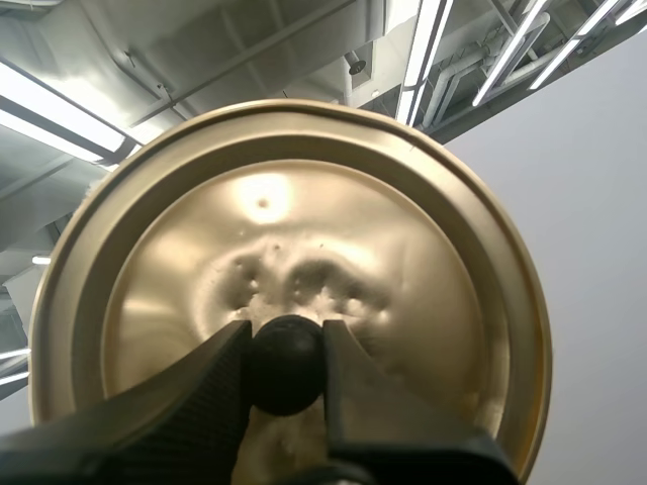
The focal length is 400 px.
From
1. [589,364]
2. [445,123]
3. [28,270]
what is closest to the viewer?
[589,364]

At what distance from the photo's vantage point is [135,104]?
82.71 inches

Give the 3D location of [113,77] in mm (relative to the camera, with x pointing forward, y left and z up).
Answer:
(1918, 1069, 810)

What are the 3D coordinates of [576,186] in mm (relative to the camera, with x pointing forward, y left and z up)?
(545, -344, 77)

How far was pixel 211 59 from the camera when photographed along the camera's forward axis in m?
2.019

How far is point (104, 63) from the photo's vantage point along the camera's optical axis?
6.028 ft

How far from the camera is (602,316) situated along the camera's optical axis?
493 millimetres

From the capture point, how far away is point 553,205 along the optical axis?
1.801 ft

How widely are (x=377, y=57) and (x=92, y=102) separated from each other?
199.6 cm

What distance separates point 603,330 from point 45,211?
316.3cm

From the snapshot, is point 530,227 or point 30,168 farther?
point 30,168

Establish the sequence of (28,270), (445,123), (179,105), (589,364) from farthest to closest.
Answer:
1. (445,123)
2. (28,270)
3. (179,105)
4. (589,364)

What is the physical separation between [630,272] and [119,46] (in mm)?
2089

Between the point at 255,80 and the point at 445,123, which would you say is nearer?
the point at 255,80

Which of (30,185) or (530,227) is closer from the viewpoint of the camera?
(530,227)

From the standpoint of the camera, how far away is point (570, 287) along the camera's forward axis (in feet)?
1.687

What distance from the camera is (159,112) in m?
2.199

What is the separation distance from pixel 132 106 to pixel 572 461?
235.0 cm

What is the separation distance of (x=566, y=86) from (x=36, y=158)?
103.22 inches

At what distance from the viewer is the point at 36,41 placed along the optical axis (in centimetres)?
167.8

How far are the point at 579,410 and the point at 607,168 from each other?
0.324 metres

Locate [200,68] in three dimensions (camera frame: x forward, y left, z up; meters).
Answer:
(2.047, 0.681, 0.910)

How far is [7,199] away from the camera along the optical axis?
7.989 ft
